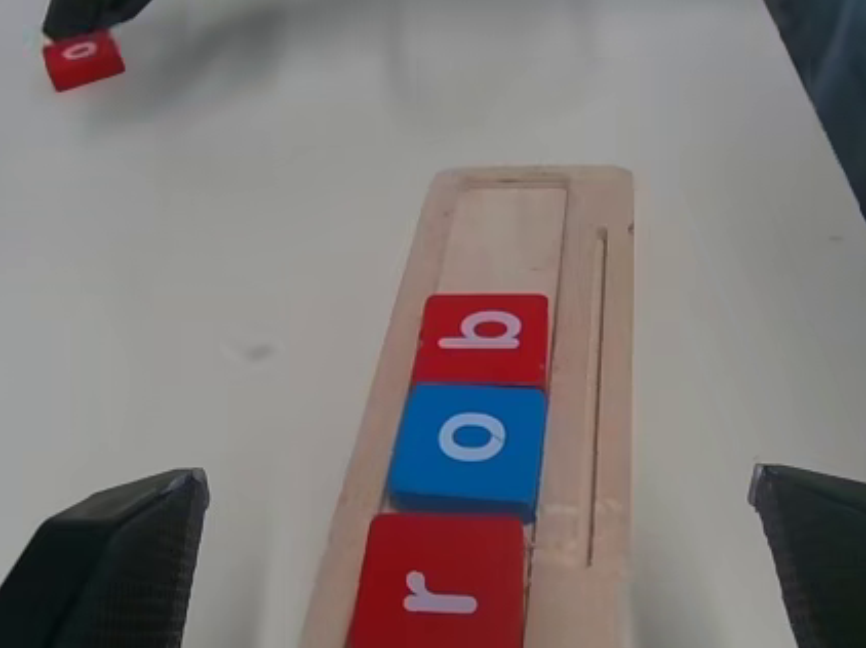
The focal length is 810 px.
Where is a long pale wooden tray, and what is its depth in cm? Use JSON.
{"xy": [575, 624], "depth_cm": 13.9}
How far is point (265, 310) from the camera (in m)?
0.214
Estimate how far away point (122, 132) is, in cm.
28.9
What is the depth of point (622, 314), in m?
0.190
